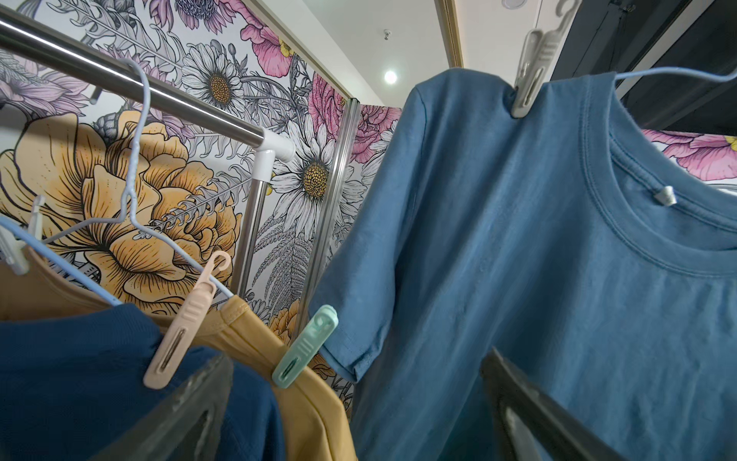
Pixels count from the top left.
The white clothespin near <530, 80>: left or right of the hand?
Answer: Right.
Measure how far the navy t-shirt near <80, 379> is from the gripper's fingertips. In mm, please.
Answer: 172 mm.
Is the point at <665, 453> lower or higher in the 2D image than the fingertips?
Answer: Lower.
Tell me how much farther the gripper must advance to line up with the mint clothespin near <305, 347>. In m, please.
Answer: 0.062 m.
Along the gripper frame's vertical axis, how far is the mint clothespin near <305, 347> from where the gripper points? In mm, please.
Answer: Down: 66 mm.
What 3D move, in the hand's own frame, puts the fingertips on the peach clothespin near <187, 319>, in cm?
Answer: Left: 10.5 cm; down: 3.1 cm; forward: 5.3 cm.
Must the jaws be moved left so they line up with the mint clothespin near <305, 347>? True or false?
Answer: True.
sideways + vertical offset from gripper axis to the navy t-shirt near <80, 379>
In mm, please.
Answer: Left: 160 mm; down: 53 mm.
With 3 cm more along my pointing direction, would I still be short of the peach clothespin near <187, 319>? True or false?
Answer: True.
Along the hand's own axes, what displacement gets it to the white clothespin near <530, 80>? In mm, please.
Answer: Right: 150 mm; up: 91 mm; forward: 194 mm.
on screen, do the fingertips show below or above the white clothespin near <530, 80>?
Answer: Below.
